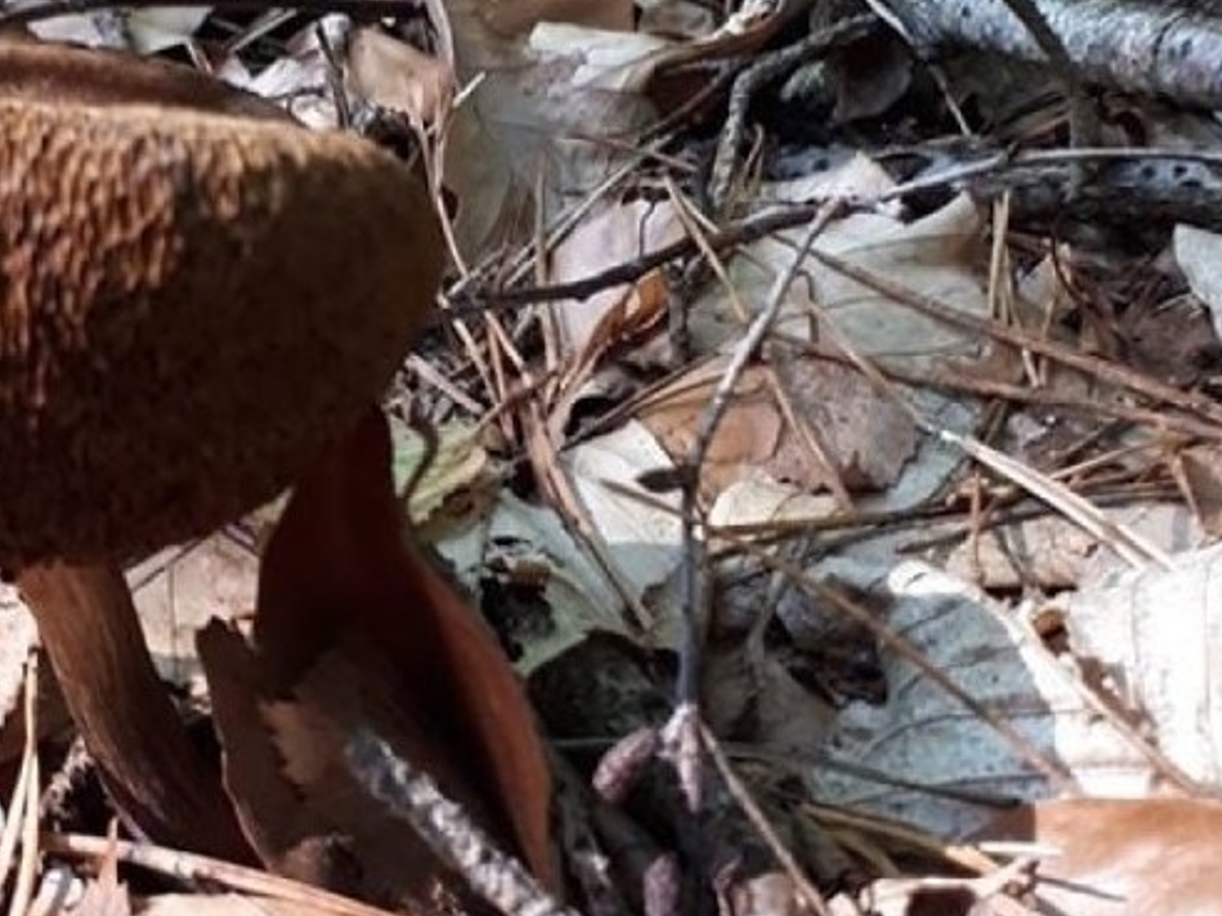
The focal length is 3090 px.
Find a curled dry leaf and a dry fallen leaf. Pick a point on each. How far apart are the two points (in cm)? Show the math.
Curled dry leaf: pixel (508, 63), depth: about 42.0 cm
Dry fallen leaf: pixel (367, 675), depth: about 31.3 cm
Offset in the image plane: about 7.0 cm
Depth offset = 42.0 - 31.3 = 10.7 cm
Distance = sqrt(offset in the image plane^2 + depth offset^2) = sqrt(7.0^2 + 10.7^2) = 12.8 cm
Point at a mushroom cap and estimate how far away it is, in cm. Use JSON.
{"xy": [1, 285], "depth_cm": 26.3}
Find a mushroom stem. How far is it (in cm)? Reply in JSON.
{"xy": [128, 710], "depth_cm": 31.1}
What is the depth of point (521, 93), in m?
0.418
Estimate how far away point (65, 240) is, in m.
0.262
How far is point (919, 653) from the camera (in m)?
0.326
